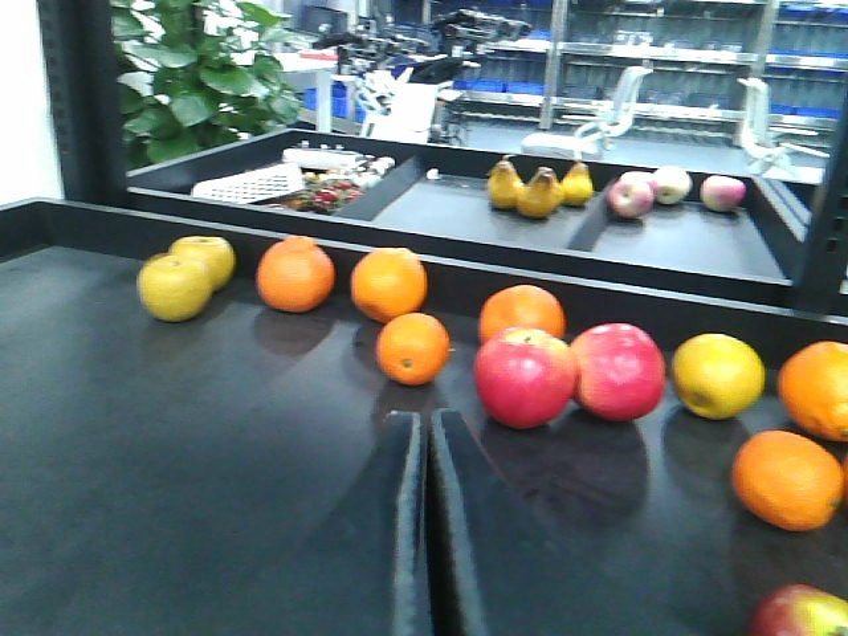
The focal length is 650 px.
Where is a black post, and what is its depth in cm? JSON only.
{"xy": [77, 43], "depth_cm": 96.3}
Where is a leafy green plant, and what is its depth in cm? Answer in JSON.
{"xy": [202, 82], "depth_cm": 240.9}
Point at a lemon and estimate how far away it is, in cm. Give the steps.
Pixel: (717, 370)
Edge pixels: (718, 334), (718, 419)
Apparent span = 419 - 334 = 85 px
Actual span ≈ 8.4 cm
Depth = focal length · actual span / apparent span = 650 · 8.4 / 85 = 64.2 cm
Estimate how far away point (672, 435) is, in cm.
64.1
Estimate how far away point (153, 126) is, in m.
2.404
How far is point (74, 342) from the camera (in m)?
0.746
